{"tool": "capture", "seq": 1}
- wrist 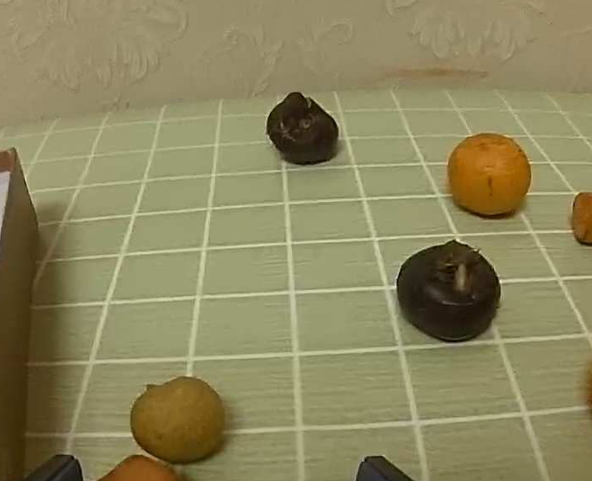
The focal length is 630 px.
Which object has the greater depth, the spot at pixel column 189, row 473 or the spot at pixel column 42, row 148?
The spot at pixel column 42, row 148.
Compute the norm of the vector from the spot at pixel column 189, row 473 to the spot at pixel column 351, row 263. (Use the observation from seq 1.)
11.8 cm.
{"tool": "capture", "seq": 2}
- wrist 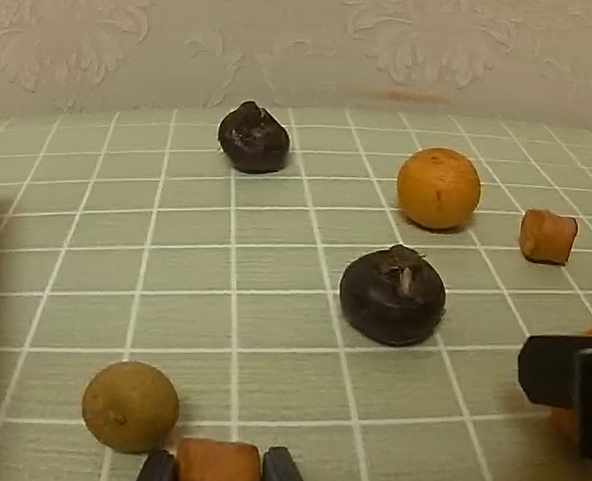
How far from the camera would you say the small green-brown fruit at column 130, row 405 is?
16.1 cm.
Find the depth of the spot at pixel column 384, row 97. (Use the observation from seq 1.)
40.8 cm.
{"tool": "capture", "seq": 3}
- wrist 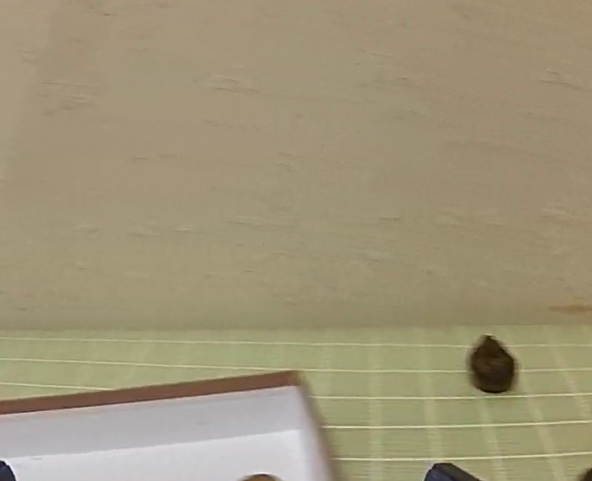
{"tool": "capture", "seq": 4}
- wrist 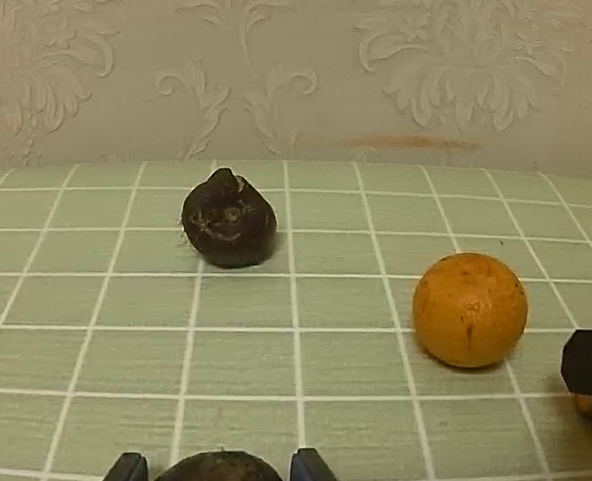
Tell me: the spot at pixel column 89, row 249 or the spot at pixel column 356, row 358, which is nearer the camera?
The spot at pixel column 356, row 358.
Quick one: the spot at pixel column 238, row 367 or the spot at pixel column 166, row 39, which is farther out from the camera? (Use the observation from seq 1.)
The spot at pixel column 166, row 39.
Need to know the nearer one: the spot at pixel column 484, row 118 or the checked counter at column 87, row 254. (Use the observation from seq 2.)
The checked counter at column 87, row 254.
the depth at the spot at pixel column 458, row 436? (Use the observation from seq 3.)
38.1 cm.
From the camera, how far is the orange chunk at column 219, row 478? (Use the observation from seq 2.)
14.0 cm.
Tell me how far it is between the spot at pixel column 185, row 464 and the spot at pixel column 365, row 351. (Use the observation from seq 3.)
18.4 cm.
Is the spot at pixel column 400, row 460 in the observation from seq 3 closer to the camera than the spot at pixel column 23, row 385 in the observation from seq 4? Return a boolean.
False
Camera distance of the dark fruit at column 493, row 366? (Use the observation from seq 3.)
42.3 cm.
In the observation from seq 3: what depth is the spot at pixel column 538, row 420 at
39.0 cm.
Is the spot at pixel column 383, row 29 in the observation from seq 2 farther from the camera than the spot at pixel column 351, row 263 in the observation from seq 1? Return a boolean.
True
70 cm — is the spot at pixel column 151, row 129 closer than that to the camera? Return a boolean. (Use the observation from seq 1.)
True
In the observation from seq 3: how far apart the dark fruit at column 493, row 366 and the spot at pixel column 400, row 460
10.6 cm.
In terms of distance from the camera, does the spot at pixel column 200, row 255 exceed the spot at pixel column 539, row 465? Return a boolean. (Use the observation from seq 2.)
True
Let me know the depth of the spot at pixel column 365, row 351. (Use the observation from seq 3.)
49.1 cm.
